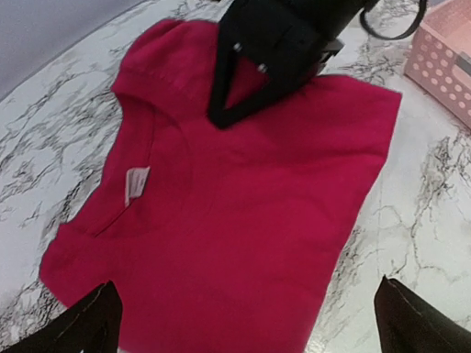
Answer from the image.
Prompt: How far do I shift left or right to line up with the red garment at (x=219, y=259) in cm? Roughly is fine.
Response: Left 2 centimeters.

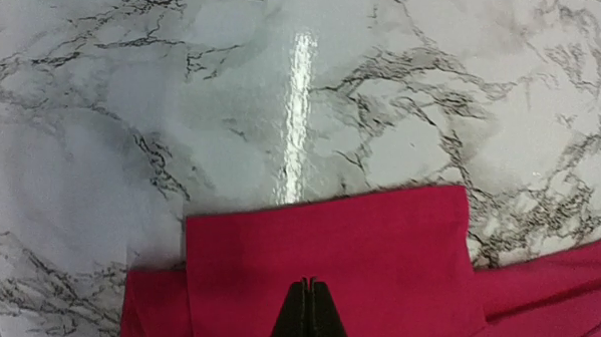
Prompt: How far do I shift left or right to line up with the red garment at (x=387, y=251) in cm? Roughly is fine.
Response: Right 5 centimeters.

